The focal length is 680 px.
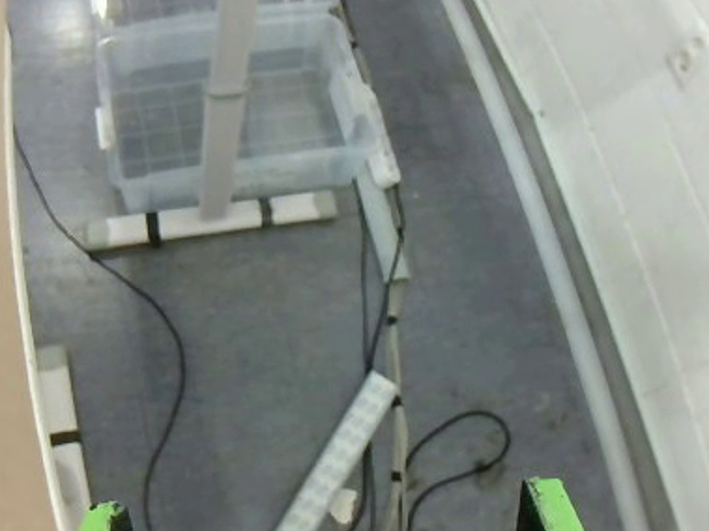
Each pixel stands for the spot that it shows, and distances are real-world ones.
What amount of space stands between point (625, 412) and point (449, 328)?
42.1cm

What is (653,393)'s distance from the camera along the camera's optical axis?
1289 mm

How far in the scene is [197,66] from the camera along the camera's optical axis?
144.6cm

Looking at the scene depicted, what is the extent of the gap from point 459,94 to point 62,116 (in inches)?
36.41

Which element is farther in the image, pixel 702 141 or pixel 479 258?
pixel 479 258

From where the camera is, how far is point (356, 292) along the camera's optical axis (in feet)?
4.437

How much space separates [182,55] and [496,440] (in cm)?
103.7

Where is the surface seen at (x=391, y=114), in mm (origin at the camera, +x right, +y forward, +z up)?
(85, 1552, 350)

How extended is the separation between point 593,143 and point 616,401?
1.807 ft

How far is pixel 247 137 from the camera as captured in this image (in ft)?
4.774

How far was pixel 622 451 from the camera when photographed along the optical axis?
132.6 cm

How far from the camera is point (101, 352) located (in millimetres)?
1193

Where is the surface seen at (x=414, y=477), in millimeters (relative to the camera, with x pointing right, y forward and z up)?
(112, 1222, -394)

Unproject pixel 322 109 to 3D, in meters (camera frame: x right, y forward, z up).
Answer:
(-0.072, 1.527, 0.357)

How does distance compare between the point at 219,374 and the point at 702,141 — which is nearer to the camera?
the point at 702,141

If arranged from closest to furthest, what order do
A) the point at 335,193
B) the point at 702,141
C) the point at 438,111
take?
the point at 702,141, the point at 335,193, the point at 438,111

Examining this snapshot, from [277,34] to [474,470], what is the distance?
102.6cm

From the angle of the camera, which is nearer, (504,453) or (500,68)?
(504,453)

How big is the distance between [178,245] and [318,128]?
16.71 inches

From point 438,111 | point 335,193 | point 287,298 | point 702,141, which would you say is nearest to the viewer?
point 702,141

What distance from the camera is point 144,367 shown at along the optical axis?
120.1 centimetres

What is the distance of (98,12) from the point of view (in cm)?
139.4

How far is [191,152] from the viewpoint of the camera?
136.9 cm
